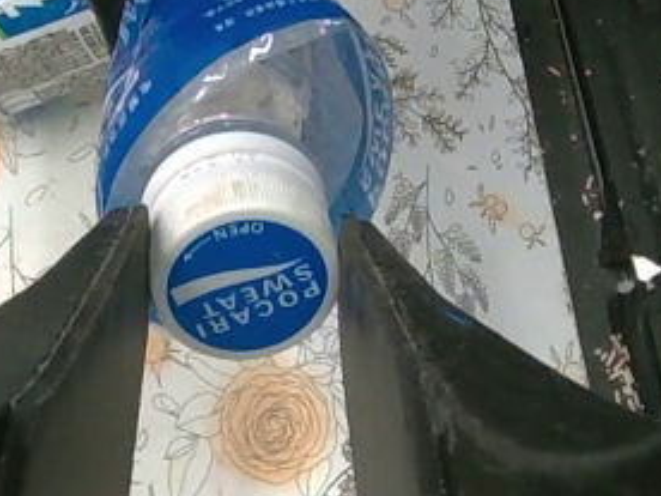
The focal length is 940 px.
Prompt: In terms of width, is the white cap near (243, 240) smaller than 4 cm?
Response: Yes.

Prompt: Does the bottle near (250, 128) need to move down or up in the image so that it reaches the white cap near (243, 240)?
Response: Down.

